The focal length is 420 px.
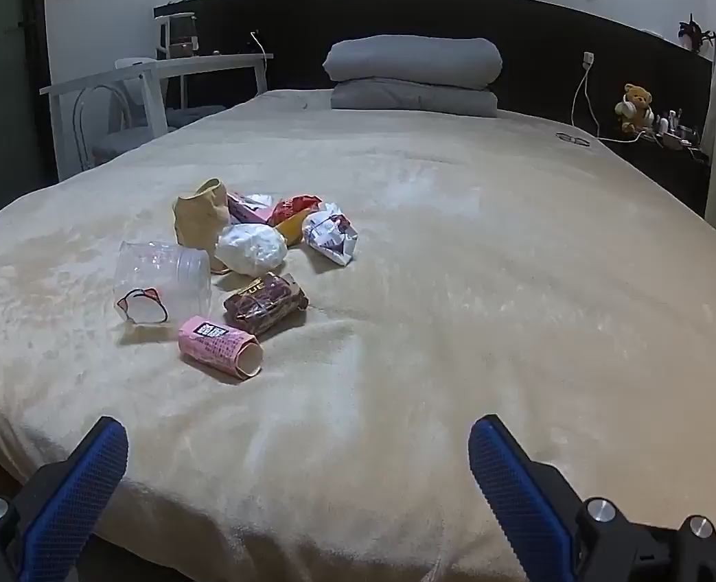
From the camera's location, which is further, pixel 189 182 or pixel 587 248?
pixel 189 182

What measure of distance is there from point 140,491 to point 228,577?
3.71 inches

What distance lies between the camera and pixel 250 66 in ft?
5.922

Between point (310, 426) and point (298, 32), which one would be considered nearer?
point (310, 426)

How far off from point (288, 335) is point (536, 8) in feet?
6.677

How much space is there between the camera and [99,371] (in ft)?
0.927

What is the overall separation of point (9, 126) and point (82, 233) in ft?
4.261

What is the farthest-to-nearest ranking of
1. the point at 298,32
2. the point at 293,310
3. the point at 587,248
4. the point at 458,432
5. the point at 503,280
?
the point at 298,32 > the point at 587,248 > the point at 503,280 > the point at 293,310 > the point at 458,432

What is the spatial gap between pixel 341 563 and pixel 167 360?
0.198 meters

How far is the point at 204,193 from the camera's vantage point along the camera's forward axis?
0.353m

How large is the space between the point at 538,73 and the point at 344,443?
6.607 feet

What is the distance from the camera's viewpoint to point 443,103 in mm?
1434

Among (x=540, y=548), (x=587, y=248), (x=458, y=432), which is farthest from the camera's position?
(x=587, y=248)

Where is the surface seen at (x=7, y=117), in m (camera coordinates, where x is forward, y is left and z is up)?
(1.102, 1.313, 0.703)

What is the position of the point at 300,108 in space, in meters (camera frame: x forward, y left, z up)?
(1.483, 0.200, 0.694)

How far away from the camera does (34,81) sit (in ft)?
3.858

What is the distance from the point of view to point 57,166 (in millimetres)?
1305

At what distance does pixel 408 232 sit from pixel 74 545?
44.2 cm

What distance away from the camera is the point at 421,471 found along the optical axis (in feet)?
0.763

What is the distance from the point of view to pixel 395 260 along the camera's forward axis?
416 mm

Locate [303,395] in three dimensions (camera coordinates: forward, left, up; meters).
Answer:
(0.280, 0.036, -0.071)

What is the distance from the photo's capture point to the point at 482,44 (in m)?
1.378

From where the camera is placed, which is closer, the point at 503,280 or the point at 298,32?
the point at 503,280
